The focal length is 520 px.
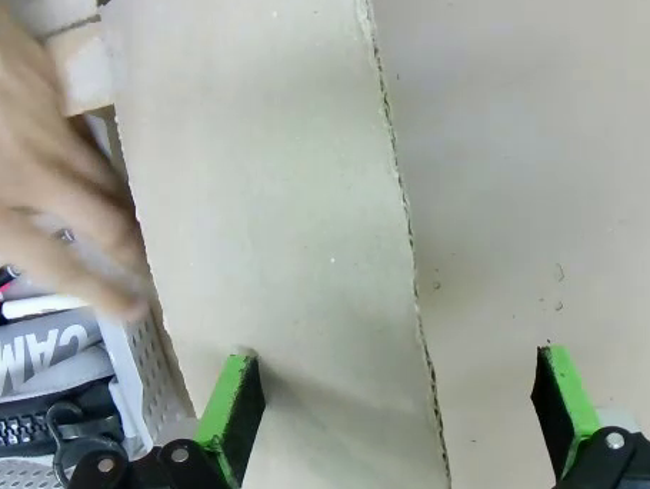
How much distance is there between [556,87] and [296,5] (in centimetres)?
21.7

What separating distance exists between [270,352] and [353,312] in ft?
0.13

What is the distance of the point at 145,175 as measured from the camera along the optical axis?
173 millimetres

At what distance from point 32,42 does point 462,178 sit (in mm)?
226

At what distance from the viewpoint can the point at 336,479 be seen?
0.498 feet

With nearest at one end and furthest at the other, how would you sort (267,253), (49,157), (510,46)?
(267,253)
(49,157)
(510,46)

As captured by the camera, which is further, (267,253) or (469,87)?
(469,87)

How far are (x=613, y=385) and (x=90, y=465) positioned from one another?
330 millimetres

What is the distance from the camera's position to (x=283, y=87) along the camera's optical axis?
4.63 inches

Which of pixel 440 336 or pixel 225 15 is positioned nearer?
pixel 225 15

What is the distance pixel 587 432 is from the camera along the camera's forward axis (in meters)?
0.10

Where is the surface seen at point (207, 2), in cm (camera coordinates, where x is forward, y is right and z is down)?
(12.7, -3.3, -6.5)

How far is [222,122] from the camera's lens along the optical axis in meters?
0.14

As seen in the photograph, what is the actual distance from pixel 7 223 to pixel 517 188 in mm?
258

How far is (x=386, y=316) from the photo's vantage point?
11.8 cm

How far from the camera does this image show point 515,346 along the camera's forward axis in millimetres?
302

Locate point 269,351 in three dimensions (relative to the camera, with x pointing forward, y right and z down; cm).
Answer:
(15.3, -1.7, 3.2)

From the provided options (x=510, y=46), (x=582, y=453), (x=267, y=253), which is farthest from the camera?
(x=510, y=46)

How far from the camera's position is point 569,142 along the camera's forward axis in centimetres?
27.6

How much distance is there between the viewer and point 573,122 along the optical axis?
273 mm

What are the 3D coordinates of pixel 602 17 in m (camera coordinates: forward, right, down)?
(0.259, 0.165, -0.136)

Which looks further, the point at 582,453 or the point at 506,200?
the point at 506,200
